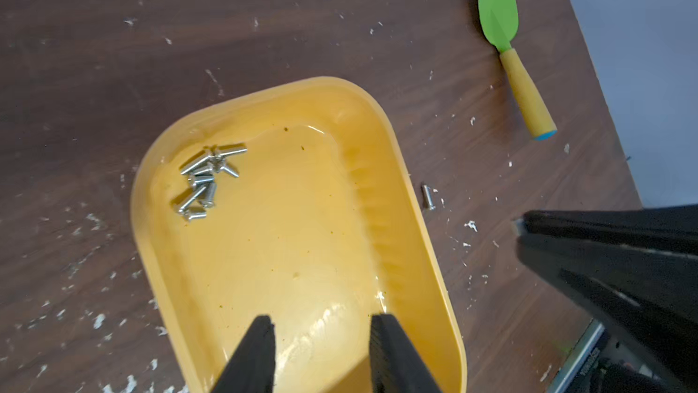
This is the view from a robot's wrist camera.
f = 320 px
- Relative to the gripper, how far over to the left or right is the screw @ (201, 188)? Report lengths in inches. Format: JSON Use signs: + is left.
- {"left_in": 3.3}
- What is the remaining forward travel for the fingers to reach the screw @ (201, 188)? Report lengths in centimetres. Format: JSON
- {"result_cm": 12.6}
